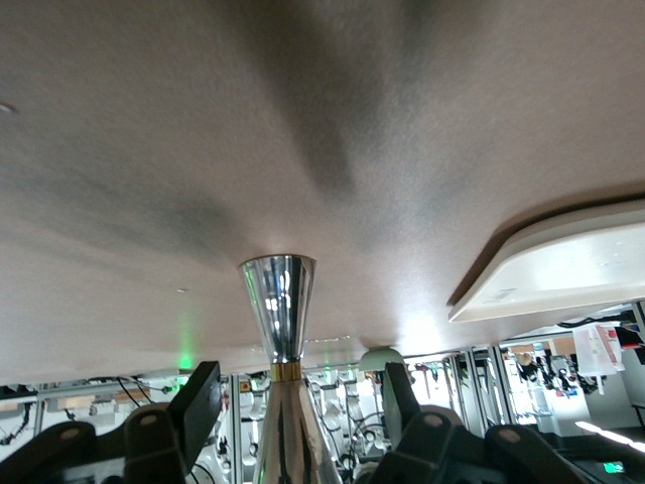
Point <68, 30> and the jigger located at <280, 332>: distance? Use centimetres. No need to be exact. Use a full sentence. Measured in 3D, the distance from point <68, 30> to the jigger located at <280, 332> is 15 cm.
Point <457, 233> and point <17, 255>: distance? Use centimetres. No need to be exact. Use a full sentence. Measured in 3D, the distance from point <457, 233> to point <17, 255> is 18 cm.
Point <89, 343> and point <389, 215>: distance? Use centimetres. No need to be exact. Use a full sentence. Measured in 3D, the distance from point <89, 343> to point <389, 215> is 37 cm.
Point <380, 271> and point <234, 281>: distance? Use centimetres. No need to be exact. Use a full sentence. Measured in 3D, the distance from point <380, 271> to point <234, 281> is 9 cm.
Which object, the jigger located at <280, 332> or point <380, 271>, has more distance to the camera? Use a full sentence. Of the pair the jigger located at <280, 332> and point <380, 271>, the one farther out is point <380, 271>.
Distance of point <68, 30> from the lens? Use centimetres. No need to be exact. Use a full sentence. Along the camera's viewing axis, point <68, 30> is 6 cm out.
